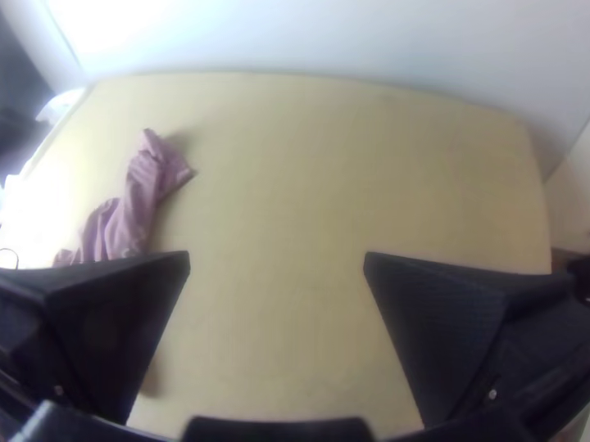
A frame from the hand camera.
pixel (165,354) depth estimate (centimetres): 32.1
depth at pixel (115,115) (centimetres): 57.4
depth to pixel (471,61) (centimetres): 45.0
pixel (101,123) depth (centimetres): 57.3
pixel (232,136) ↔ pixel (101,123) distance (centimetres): 41.6
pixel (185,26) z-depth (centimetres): 57.7
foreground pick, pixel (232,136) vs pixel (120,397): pixel (120,397)
